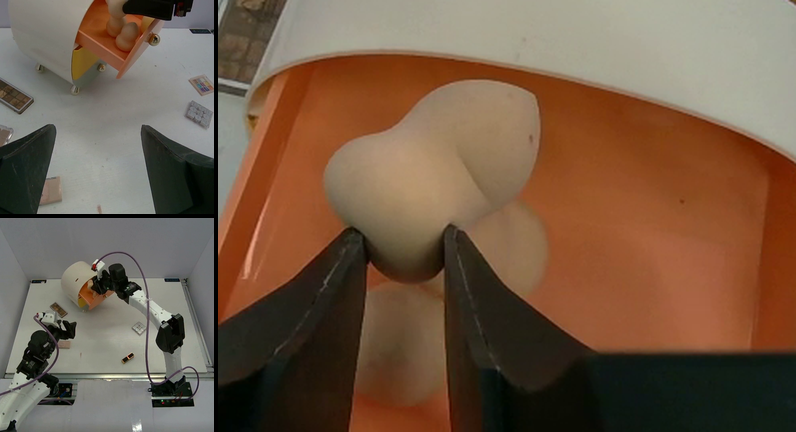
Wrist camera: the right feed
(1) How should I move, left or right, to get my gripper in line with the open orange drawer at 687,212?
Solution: right
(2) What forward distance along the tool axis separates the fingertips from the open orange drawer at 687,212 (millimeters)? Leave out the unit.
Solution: 53
